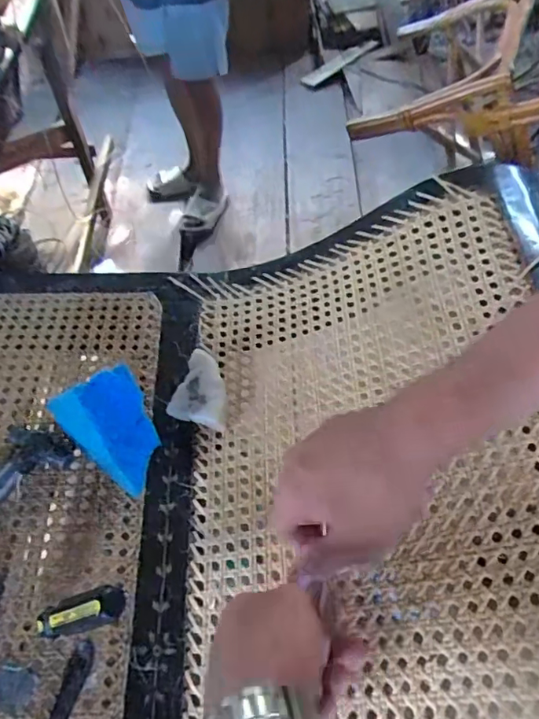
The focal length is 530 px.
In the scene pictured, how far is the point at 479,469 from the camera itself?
14.13 inches

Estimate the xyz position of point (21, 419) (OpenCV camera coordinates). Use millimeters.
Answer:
(-230, 56, 489)

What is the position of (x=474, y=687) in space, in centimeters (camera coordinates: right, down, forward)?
(11.7, 18.8, 30.3)

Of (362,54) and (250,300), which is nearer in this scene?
(250,300)

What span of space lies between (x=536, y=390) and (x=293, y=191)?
1566 millimetres

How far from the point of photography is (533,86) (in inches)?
71.88

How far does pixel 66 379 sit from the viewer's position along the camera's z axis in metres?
0.514

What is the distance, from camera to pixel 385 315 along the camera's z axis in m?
0.463

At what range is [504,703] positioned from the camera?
11.53 inches

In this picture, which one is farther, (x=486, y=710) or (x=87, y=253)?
(x=87, y=253)

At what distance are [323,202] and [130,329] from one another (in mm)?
1330

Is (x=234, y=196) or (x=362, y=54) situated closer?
(x=234, y=196)

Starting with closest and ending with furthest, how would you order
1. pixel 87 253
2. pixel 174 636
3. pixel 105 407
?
pixel 174 636 → pixel 105 407 → pixel 87 253

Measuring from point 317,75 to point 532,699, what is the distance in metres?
2.261

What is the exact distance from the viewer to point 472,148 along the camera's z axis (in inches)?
64.03

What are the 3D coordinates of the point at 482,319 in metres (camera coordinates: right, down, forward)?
(0.167, -0.031, 0.414)

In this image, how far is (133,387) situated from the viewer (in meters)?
0.460

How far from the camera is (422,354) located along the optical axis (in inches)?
16.87

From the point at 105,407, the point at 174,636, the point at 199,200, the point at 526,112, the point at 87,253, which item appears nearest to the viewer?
the point at 174,636

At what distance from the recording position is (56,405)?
464mm

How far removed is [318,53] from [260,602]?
7.703 feet

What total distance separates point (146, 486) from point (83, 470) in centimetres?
5.8

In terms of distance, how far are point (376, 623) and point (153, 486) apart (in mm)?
215
